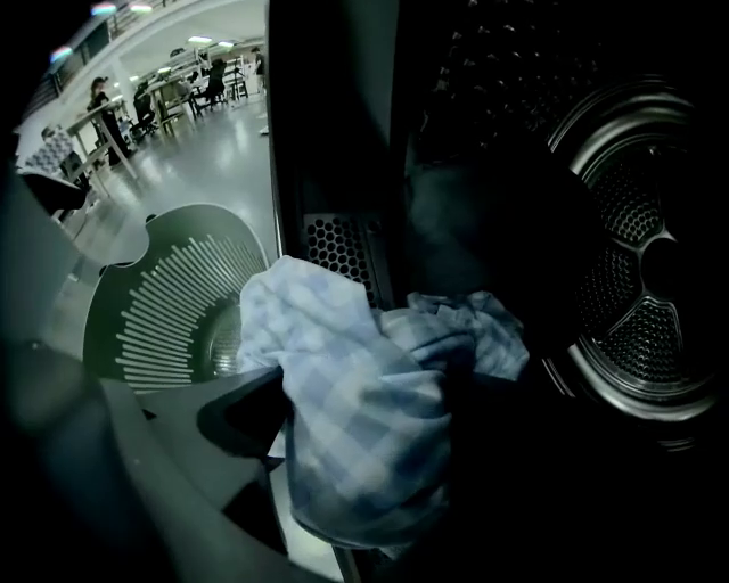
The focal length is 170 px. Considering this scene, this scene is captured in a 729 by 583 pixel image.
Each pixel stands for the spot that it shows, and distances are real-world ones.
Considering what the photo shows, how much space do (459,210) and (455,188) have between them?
17 millimetres

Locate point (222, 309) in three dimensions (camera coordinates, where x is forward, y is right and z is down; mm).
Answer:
(365, -365, 54)

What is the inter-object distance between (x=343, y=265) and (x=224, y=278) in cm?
35.8

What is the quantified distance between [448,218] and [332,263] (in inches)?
3.68

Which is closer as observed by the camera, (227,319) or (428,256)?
(428,256)

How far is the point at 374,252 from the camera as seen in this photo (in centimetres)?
11.1

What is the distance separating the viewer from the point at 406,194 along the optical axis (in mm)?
129

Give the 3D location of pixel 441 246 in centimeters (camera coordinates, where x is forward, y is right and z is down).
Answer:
(12.6, 5.9, -3.2)

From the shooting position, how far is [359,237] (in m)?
0.11

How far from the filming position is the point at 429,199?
0.12 meters

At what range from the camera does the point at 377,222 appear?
11.6cm

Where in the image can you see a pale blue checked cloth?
[353, 397]

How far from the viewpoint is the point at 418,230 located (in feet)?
0.43

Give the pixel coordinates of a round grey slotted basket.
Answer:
[158, 306]

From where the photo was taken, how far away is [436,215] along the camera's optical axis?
0.400 feet

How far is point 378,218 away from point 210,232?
11.06 inches

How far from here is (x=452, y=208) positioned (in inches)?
4.55
